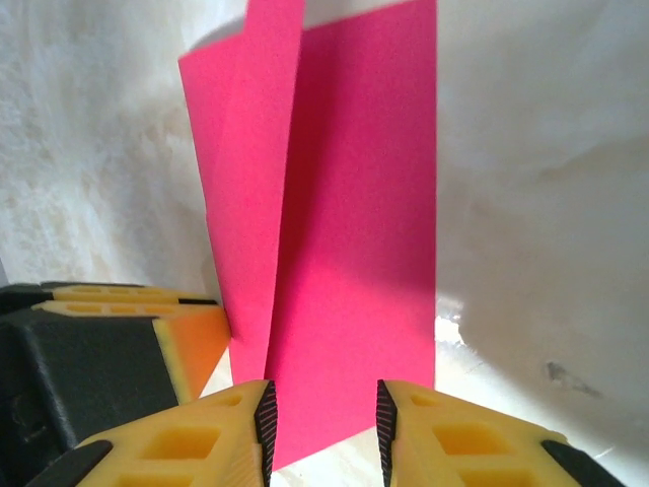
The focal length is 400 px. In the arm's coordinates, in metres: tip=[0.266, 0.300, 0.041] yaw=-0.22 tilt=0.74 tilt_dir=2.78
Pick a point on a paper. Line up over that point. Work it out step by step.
Paper: pixel (318, 190)
Where the gripper would land: (396, 344)
Offset right in the picture ≈ -0.029 m
Offset up in the picture ≈ 0.041 m
Picture right, in the arm's axes = (cos(yaw), sin(yaw)) = (cos(-0.22), sin(-0.22)) = (0.976, -0.218)
Picture up, in the arm's axes = (-sin(yaw), cos(yaw)) = (0.218, 0.976)
Move = offset right × picture right + offset up × picture up = -0.029 × (0.976, -0.218) + 0.041 × (0.218, 0.976) = (-0.019, 0.046) m
Target = tip + move = (0.266, 0.300) + (-0.019, 0.046) = (0.247, 0.346) m
Distance to move = √((-0.019)² + 0.046²) = 0.050 m
Lined up before the move (within 0.02 m)? 0.050 ≥ 0.02, so no
